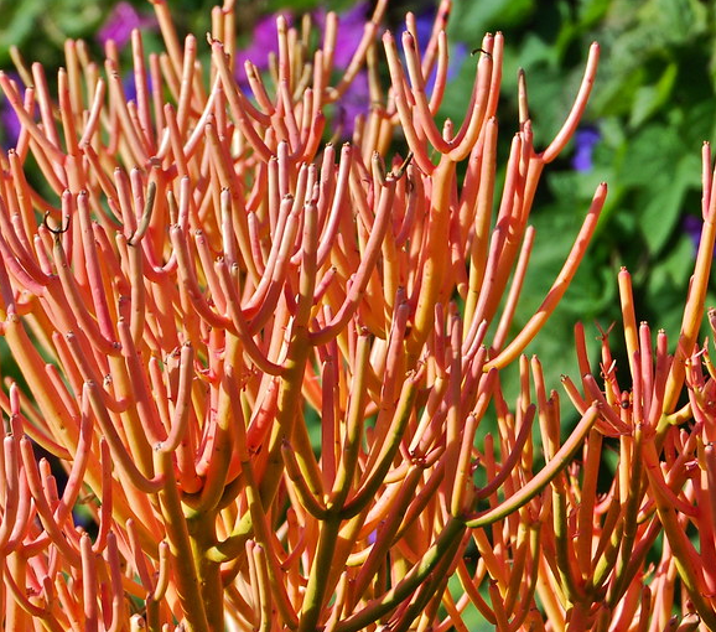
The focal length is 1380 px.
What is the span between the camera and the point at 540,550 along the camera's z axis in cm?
107

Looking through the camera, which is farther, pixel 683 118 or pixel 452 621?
pixel 683 118

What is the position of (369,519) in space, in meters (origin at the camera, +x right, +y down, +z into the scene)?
(0.01, 0.15, 1.02)

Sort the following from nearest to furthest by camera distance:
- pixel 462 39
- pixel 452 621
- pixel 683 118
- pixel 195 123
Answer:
1. pixel 452 621
2. pixel 195 123
3. pixel 683 118
4. pixel 462 39

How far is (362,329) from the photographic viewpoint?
100 centimetres

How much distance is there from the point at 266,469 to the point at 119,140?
56cm

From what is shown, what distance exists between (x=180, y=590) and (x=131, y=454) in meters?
0.10

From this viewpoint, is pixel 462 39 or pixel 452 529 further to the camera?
pixel 462 39

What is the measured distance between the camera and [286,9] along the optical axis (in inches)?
126

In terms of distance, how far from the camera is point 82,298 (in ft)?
3.11

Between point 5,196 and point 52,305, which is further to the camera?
point 5,196

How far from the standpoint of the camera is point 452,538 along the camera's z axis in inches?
36.5

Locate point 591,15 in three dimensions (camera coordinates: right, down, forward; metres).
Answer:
(0.42, -0.54, 2.56)

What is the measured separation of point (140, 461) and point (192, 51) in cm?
44

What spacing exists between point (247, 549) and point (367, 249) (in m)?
0.26

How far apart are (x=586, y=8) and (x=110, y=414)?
1873 millimetres

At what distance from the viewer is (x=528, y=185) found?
1.04 m

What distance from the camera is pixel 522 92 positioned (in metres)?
1.07

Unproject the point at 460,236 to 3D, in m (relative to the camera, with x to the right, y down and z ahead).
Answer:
(0.08, -0.06, 1.08)

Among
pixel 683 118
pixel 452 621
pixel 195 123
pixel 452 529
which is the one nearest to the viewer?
pixel 452 529

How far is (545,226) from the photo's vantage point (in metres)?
2.38

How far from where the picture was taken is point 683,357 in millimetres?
1040

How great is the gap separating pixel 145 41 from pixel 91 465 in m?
2.50
